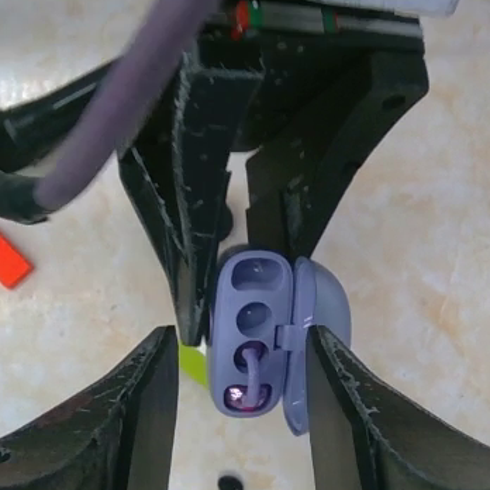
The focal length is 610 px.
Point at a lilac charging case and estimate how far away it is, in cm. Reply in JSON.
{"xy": [273, 299], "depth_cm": 21.1}
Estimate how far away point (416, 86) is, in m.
0.18
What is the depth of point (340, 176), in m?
0.21
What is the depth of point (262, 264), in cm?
21.3
